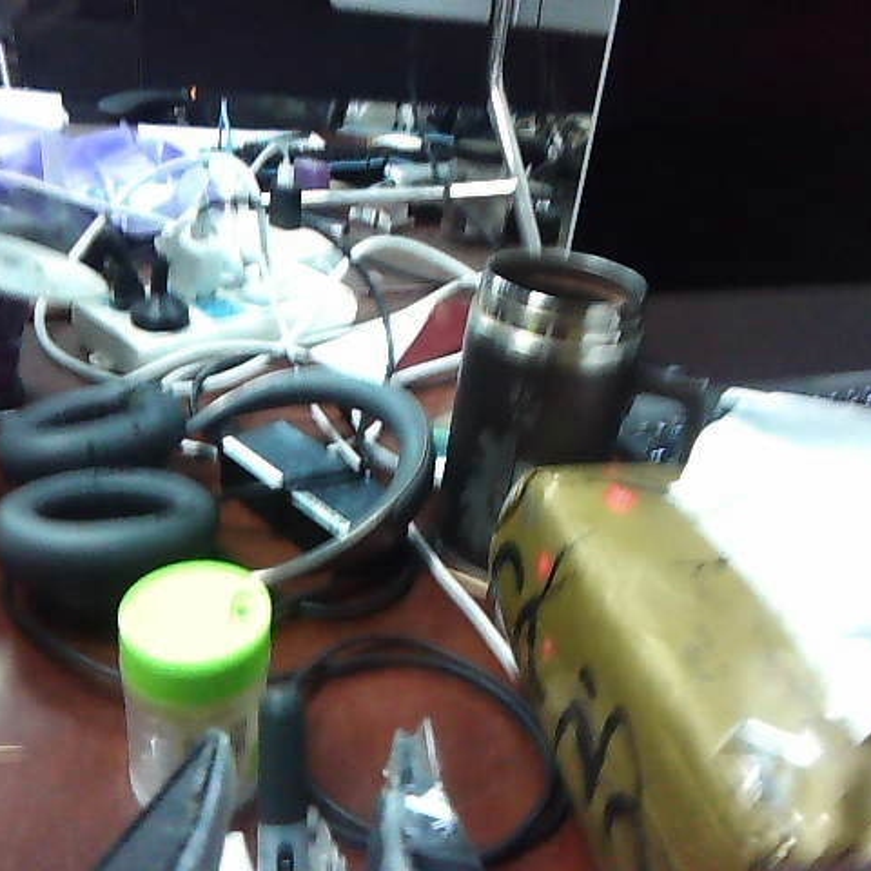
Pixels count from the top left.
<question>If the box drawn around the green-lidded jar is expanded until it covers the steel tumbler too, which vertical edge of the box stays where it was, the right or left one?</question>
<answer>Left</answer>
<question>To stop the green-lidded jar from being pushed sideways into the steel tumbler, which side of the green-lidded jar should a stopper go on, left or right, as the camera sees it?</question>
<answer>Right</answer>
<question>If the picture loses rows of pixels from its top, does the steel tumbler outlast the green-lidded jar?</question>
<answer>No</answer>
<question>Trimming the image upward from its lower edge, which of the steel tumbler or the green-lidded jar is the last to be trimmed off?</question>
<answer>The steel tumbler</answer>
